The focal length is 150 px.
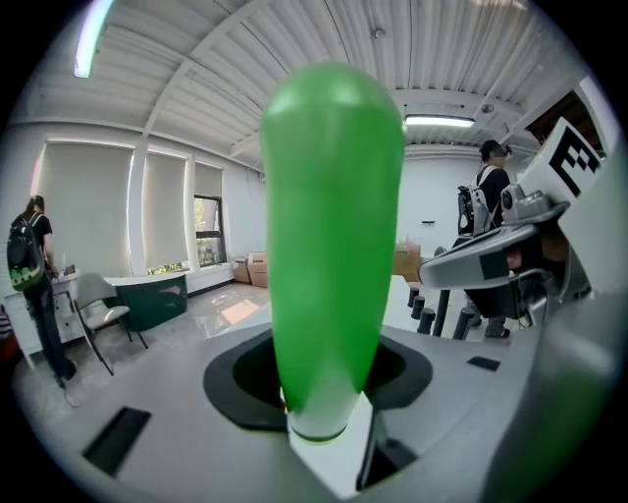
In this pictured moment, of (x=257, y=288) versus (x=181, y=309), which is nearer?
(x=181, y=309)

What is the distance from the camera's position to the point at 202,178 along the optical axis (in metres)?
2.314

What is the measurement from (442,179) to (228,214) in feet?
14.914

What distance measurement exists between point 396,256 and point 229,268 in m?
3.165

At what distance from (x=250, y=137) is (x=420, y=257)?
3647 millimetres

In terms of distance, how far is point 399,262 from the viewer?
227.8 centimetres

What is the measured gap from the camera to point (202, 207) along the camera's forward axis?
8.108 ft

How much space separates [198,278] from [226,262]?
748mm

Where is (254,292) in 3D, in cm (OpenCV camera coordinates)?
(-98.8, 68.5, 230.7)

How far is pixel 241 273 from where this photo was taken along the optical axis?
267.6 cm

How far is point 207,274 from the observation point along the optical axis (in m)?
2.338

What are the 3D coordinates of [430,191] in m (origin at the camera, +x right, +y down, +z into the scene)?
(2.400, -1.243, 2.477)

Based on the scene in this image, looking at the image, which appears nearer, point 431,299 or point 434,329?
point 434,329

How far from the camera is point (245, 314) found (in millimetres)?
1600

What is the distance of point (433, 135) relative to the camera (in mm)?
1995

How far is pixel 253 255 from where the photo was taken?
8.210 ft

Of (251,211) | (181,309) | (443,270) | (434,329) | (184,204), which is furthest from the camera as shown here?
(251,211)

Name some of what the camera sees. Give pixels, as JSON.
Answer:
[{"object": "bottle", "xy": [334, 236]}]
